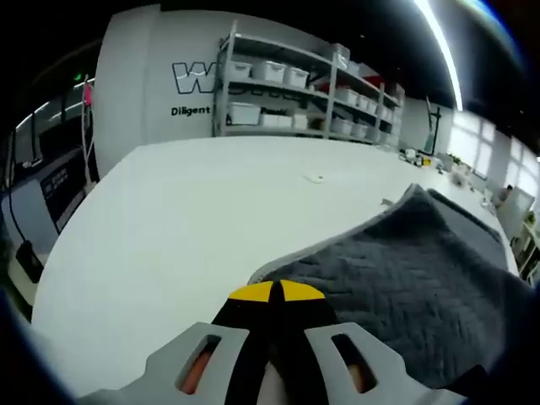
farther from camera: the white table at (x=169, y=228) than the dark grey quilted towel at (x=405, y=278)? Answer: Yes.
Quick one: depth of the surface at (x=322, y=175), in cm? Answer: 38.5 centimeters.
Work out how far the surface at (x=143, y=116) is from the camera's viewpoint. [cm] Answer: 158.8 centimeters.
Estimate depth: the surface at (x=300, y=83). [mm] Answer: 1867 millimeters.
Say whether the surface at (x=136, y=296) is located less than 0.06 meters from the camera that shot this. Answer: No.
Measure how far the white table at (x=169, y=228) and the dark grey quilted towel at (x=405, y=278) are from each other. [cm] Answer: 25.6 centimeters.
